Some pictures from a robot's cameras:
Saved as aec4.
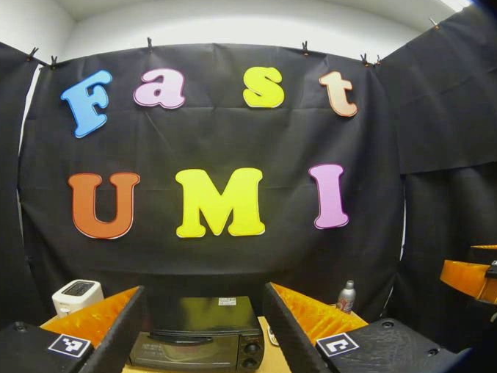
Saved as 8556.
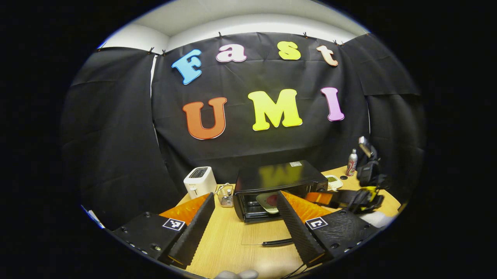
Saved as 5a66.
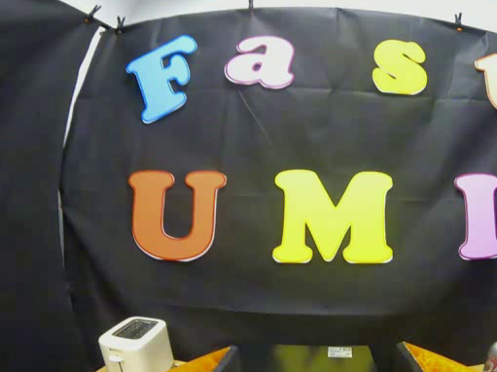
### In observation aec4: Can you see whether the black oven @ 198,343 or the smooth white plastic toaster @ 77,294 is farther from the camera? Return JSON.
{"value": "smooth white plastic toaster"}

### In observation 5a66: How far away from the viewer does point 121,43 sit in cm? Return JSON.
{"value_cm": 100.8}

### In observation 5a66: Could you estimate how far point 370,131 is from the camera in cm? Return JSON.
{"value_cm": 80.2}

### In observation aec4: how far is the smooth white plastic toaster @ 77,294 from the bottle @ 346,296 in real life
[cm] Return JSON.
{"value_cm": 82.2}

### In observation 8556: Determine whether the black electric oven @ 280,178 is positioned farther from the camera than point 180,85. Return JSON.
{"value": false}

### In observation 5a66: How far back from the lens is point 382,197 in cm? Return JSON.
{"value_cm": 76.9}

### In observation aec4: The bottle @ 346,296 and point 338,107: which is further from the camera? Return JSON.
{"value": "point 338,107"}

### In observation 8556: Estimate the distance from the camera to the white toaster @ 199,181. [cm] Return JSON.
{"value_cm": 50.5}

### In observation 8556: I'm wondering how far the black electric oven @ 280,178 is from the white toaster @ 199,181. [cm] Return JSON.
{"value_cm": 34.9}

